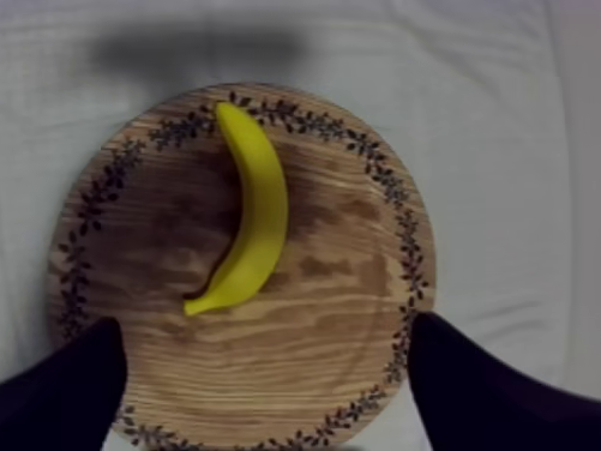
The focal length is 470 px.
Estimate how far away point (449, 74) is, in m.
0.384
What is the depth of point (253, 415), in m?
0.349
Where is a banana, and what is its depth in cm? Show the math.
Pixel: (242, 272)
Opposite edges: (229, 304), (258, 124)
Span in the image = sqrt((258 - 229)**2 + (304 - 124)**2) = 182 px
Real span ~ 12.5 cm
Depth = focal length * real span / span in the image = 470 * 12.5 / 182 = 32.3 cm
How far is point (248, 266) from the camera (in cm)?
31.5
